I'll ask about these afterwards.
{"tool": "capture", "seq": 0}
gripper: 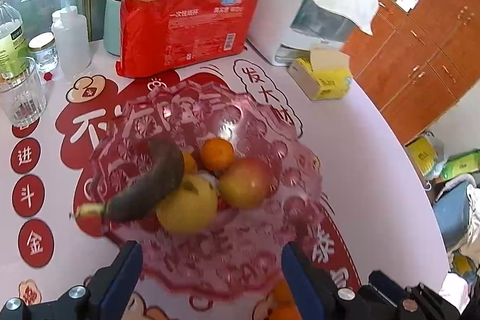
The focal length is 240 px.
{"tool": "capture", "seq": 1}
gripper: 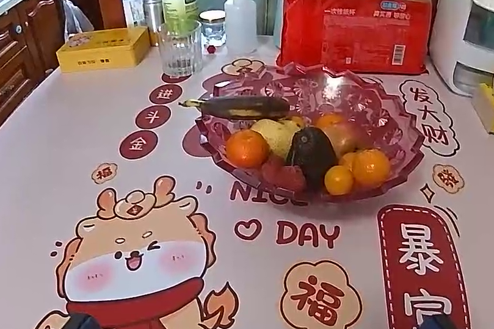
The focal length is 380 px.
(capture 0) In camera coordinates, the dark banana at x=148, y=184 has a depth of 21 centimetres.
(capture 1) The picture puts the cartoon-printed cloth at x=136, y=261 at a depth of 39 centimetres.
